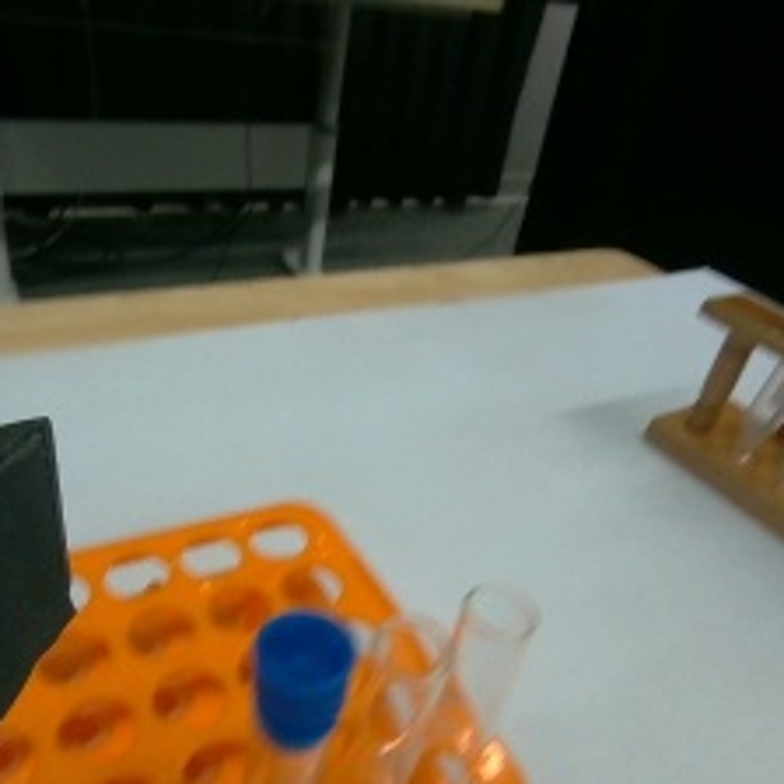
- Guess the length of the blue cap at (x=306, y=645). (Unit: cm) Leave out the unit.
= 2.1
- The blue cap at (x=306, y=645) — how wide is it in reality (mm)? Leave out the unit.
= 14
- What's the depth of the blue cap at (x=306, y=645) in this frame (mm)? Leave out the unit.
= 122
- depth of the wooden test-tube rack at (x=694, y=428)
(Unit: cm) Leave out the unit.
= 39.9
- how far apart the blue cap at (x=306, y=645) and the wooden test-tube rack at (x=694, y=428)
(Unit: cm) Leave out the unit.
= 33.3
